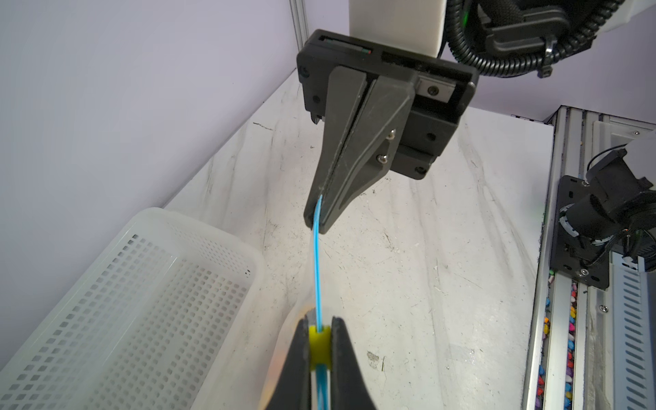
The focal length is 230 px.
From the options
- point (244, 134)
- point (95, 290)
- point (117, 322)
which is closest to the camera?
point (95, 290)

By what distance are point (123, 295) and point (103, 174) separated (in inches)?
8.46

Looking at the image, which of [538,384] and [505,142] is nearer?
[538,384]

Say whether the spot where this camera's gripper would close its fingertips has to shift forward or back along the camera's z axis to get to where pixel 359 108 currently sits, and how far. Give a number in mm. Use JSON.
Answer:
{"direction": "forward", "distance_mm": 32}

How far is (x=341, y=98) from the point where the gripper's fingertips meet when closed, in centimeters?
10.8

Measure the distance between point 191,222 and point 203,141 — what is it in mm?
291

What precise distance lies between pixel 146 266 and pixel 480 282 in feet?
1.899

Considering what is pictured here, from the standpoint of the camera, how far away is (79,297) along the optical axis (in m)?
0.341

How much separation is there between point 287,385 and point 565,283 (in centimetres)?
51.0

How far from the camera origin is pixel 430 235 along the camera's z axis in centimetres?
43.0

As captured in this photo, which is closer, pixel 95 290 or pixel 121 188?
pixel 95 290

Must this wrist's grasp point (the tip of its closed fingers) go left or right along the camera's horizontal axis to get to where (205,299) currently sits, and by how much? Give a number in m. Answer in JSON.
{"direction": "left", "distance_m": 0.205}

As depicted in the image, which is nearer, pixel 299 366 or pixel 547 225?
pixel 299 366

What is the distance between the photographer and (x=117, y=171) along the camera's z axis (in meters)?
0.450

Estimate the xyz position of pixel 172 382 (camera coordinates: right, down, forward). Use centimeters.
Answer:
(-22.9, 25.9, 35.3)

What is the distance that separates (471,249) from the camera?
1.346 ft

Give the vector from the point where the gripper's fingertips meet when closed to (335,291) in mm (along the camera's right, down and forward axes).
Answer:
(24, 94, 305)

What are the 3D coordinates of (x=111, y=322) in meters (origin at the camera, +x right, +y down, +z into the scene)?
(-0.345, 0.184, 0.378)

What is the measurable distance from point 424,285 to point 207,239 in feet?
1.201

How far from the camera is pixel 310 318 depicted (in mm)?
370

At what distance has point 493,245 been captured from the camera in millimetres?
409

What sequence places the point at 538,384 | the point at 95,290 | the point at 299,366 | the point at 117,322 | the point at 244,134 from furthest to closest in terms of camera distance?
the point at 244,134 > the point at 117,322 > the point at 95,290 > the point at 538,384 > the point at 299,366

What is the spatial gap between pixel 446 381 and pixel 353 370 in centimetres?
35.8

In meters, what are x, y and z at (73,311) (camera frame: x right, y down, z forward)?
(-0.364, 0.150, 0.337)

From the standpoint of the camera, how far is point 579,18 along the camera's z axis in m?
0.145

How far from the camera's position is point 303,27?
72.3cm

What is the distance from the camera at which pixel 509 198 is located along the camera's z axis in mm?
451
